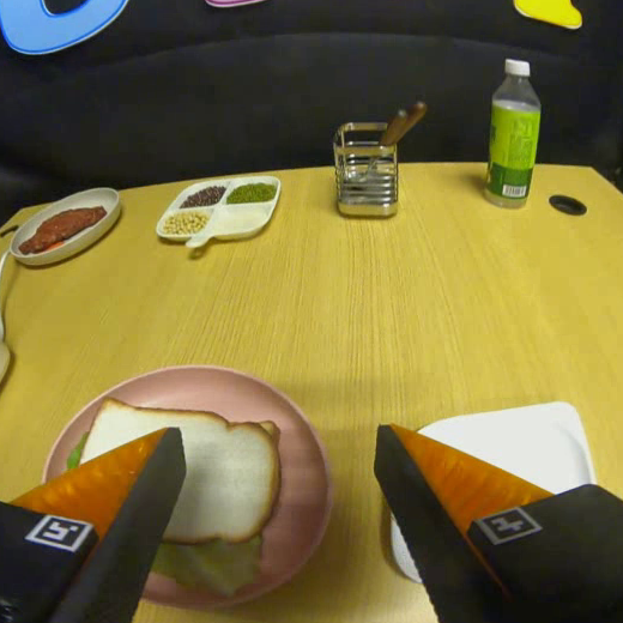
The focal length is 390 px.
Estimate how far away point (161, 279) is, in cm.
42.7
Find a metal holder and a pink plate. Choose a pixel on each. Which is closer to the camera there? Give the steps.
Metal holder: pixel (364, 161), depth ≈ 41.5 cm
Pink plate: pixel (194, 388), depth ≈ 28.0 cm
Depths: 28.0 < 41.5
Answer: pink plate
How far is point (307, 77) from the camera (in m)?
0.53
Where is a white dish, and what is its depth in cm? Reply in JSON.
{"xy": [98, 197], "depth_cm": 62.2}
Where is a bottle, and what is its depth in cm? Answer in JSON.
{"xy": [514, 101], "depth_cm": 33.7}
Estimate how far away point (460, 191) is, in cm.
46.2
